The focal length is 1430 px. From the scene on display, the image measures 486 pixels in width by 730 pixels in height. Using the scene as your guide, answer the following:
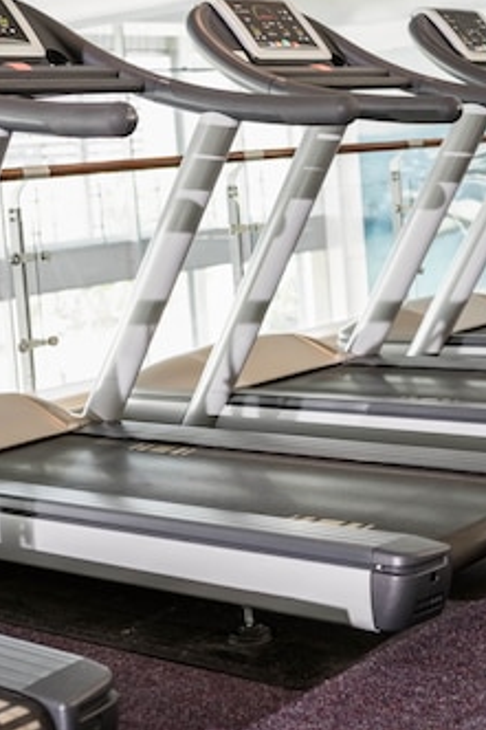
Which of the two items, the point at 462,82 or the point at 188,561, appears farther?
the point at 462,82

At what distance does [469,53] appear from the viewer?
16.6ft

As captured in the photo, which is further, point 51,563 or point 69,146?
point 69,146

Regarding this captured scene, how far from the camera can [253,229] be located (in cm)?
620

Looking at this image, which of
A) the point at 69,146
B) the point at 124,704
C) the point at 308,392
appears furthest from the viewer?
the point at 69,146

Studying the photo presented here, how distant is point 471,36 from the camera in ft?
17.0

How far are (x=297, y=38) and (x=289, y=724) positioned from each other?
96.2 inches

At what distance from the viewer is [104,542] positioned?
127 inches

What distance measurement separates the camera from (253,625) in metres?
3.17

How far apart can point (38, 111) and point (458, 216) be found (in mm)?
7612

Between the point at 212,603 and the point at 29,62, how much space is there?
148 centimetres

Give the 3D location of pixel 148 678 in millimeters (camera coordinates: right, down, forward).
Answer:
(-193, 637, 2939)

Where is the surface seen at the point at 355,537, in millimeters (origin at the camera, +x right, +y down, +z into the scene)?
(230, 354, 2967)

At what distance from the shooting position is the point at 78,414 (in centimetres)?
478

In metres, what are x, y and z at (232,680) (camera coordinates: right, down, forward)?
(-0.02, 0.64, 2.92)

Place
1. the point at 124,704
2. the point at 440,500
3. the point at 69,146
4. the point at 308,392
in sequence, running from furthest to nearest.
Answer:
the point at 69,146 → the point at 308,392 → the point at 440,500 → the point at 124,704

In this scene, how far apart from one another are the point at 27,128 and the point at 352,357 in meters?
2.39

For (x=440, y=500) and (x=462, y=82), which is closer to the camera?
(x=440, y=500)

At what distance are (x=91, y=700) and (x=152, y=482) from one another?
1443 mm

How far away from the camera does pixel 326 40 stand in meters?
4.58

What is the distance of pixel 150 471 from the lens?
12.3 feet

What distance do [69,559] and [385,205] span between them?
424 cm

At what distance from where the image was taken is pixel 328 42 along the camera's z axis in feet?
15.0
